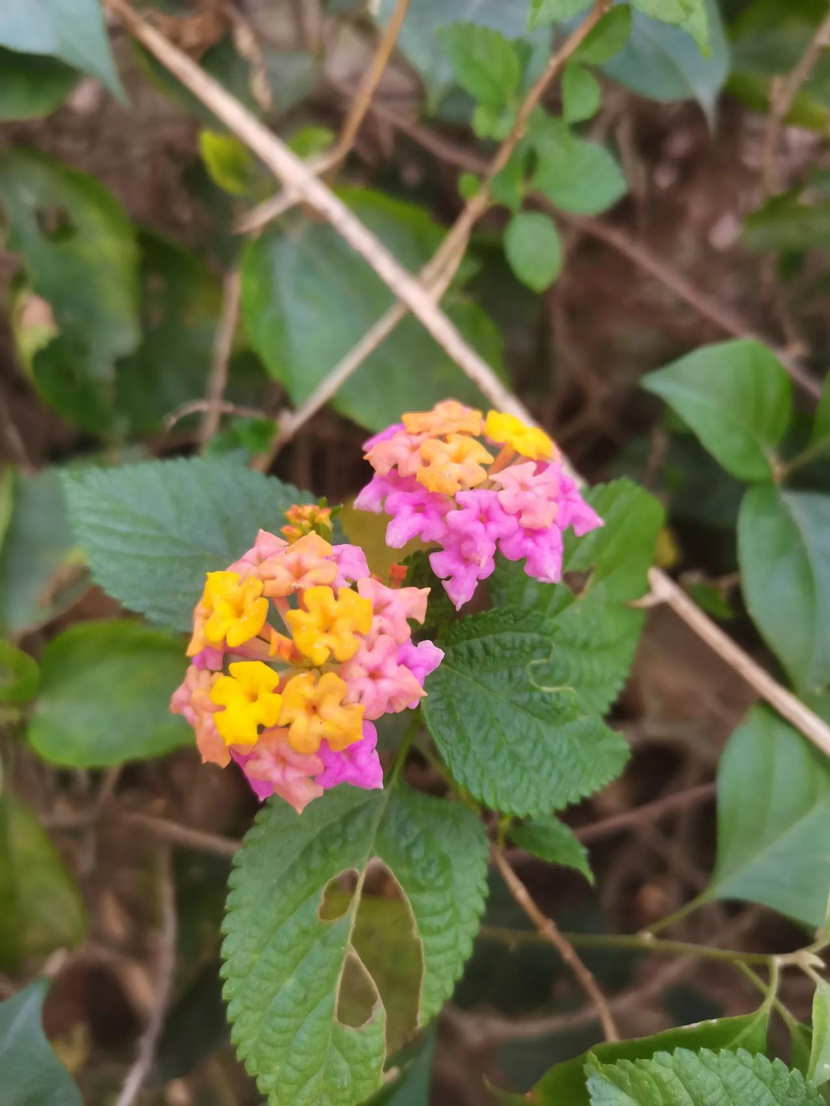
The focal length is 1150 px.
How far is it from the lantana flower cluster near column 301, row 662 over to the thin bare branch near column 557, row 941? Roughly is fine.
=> Approx. 7 cm.
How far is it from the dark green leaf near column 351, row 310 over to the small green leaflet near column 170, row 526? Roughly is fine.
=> Approx. 7 cm.
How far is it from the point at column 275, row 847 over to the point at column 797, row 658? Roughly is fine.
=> Approx. 9 cm.
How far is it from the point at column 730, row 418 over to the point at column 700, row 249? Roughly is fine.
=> Approx. 9 cm.
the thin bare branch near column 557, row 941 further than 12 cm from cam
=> Yes.
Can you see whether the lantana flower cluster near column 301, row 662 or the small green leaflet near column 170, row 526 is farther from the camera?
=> The small green leaflet.
